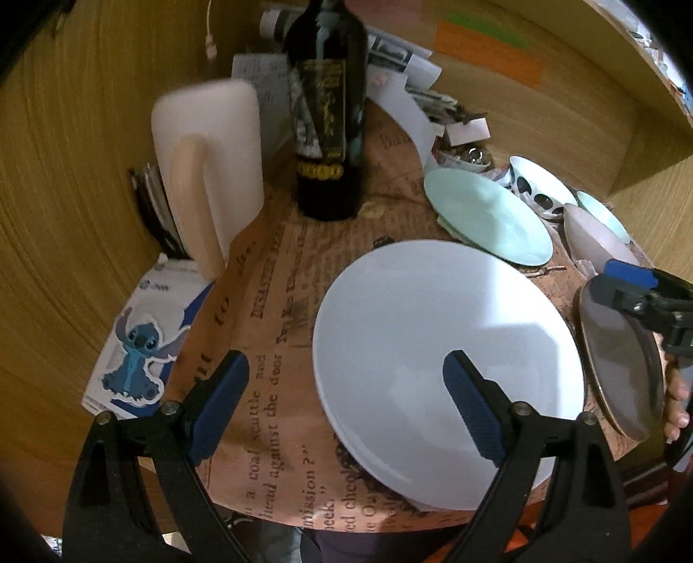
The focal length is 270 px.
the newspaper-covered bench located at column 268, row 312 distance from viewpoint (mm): 191
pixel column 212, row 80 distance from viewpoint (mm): 170
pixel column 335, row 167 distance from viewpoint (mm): 227
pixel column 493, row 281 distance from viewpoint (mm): 199
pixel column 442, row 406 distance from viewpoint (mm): 139
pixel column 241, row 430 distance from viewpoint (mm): 130
